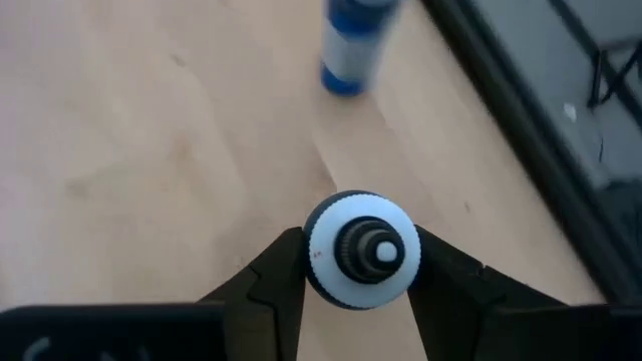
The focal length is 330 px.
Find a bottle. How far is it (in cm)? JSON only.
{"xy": [357, 19], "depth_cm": 13.9}
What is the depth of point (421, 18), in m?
0.216
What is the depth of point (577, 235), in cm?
18.5
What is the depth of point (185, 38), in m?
0.204
